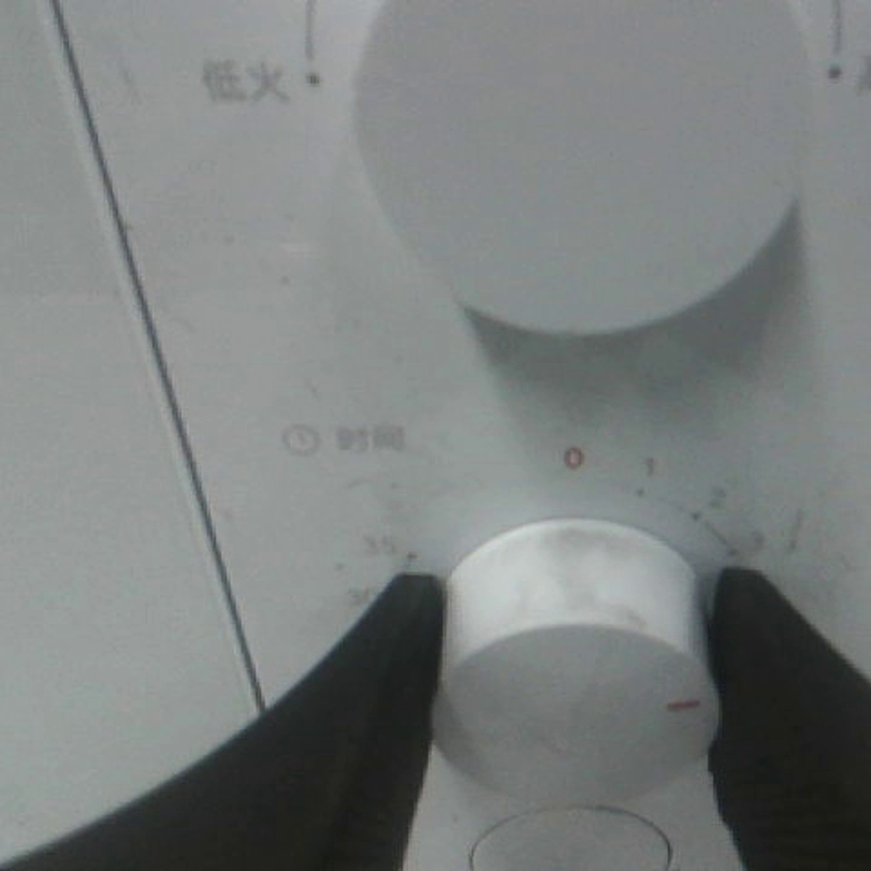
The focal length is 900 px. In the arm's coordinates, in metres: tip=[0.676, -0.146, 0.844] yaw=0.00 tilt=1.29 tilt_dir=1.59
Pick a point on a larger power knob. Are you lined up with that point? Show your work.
Larger power knob: pixel (577, 155)
Going straight down, the gripper lands at: (568, 636)
Error right in the picture ~ 0.002 m
Error up in the picture ~ -0.008 m (measured parallel to the ground, though from here the point appears above the landing spot)
Picture right, in the arm's axes = (cos(yaw), sin(yaw)) = (cos(0.00), sin(0.00)) = (1.000, 0.000)
Picture up, in the arm's axes = (-sin(yaw), cos(yaw)) = (0.000, 1.000)
Move = error right * picture right + error up * picture up = 0.002 * (1.000, 0.000) + (-0.008) * (0.000, 1.000) = (0.002, -0.008) m
Goal = tip + move = (0.676, -0.146) + (0.002, -0.008) = (0.678, -0.154) m
Distance to move = sqrt(0.002**2 + (-0.008)**2) = 0.008 m
Lined up (within 0.02 m)? 0.008 < 0.02, so yes
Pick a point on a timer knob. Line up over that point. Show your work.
Timer knob: pixel (570, 655)
Going straight down, the gripper lands at: (568, 636)
Error right in the picture ~ 0.000 m
Error up in the picture ~ -0.011 m
Picture right, in the arm's axes = (cos(yaw), sin(yaw)) = (cos(0.00), sin(0.00)) = (1.000, 0.000)
Picture up, in the arm's axes = (-sin(yaw), cos(yaw)) = (0.000, 1.000)
Move = error right * picture right + error up * picture up = 0.000 * (1.000, 0.000) + (-0.011) * (0.000, 1.000) = (0.000, -0.011) m
Goal = tip + move = (0.676, -0.146) + (0.000, -0.011) = (0.676, -0.157) m
Distance to move = sqrt(0.000**2 + (-0.011)**2) = 0.011 m
Lined up already (within 0.02 m)? 0.011 < 0.02, so yes
